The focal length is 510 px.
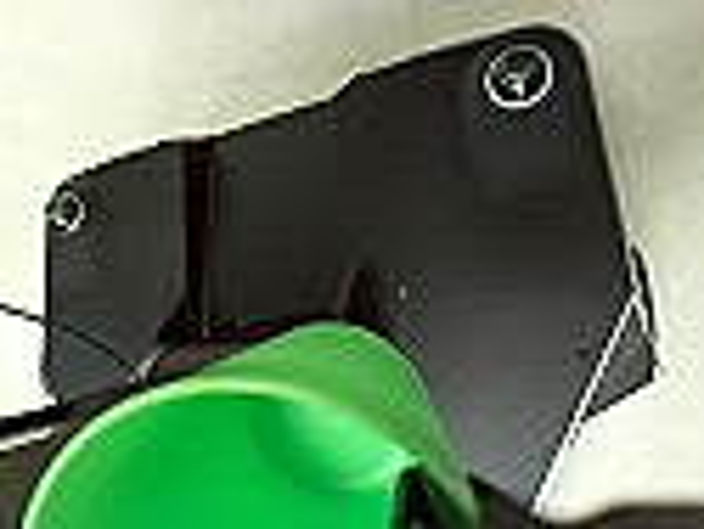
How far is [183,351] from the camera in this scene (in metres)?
0.459

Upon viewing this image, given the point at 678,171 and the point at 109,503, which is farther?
the point at 678,171

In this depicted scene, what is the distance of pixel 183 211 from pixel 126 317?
0.460 feet

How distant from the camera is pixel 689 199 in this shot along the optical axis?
0.600m

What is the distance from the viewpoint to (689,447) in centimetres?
61.1

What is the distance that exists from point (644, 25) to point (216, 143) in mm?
526

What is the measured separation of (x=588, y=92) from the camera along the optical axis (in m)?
0.405

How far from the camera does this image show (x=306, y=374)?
4.97 inches

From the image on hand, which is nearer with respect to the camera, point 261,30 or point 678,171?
point 678,171

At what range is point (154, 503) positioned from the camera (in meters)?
0.143

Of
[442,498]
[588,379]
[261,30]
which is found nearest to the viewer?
[442,498]

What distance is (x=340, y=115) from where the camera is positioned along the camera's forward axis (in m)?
0.481

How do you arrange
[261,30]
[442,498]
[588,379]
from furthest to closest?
1. [261,30]
2. [588,379]
3. [442,498]

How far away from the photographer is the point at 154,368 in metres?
0.464

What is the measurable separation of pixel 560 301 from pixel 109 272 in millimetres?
497

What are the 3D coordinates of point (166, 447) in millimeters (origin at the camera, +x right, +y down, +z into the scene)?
(-53, 52, 145)

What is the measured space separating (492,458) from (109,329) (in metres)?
0.445

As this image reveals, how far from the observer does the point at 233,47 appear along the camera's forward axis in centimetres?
76.3

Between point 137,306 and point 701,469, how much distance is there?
692mm

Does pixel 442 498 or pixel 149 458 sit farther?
pixel 149 458

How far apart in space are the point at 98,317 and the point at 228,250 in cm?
17.9

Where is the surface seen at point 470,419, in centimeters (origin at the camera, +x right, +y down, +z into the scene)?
(9.5, 12.5, 40.9)

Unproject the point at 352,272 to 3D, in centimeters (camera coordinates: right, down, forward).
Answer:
(0.0, 0.7, 45.4)
